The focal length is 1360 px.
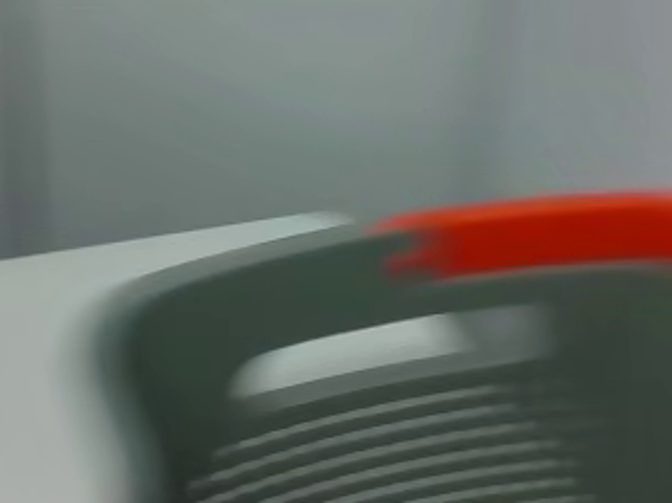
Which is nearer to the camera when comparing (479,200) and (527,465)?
(527,465)

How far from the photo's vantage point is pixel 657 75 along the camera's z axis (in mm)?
771

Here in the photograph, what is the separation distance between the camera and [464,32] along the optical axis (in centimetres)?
88.0

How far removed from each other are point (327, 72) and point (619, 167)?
0.19 m

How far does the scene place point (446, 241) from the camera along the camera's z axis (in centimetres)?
45.7

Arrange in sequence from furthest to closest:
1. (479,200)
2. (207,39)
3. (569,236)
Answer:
(479,200)
(207,39)
(569,236)

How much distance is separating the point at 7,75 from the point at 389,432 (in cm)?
38.6

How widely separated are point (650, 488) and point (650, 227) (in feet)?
0.39

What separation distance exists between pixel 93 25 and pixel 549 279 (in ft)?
1.28

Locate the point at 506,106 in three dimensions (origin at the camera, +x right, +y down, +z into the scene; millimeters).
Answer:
(114, -97, 916)

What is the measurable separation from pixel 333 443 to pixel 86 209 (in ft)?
1.33

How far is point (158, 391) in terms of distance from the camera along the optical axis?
43.0 cm

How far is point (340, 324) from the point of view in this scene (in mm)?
450

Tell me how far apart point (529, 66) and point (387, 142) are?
10.5cm

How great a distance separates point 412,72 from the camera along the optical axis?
0.88 m

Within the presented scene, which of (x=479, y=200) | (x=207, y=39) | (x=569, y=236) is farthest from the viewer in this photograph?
(x=479, y=200)

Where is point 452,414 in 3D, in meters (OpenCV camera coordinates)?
(0.042, 0.059, 0.506)

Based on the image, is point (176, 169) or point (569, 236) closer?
point (569, 236)

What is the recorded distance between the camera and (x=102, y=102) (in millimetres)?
808

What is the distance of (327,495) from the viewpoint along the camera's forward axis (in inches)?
19.57

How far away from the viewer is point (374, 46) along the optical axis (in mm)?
858

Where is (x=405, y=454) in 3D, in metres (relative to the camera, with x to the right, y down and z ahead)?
(0.025, 0.074, 0.506)
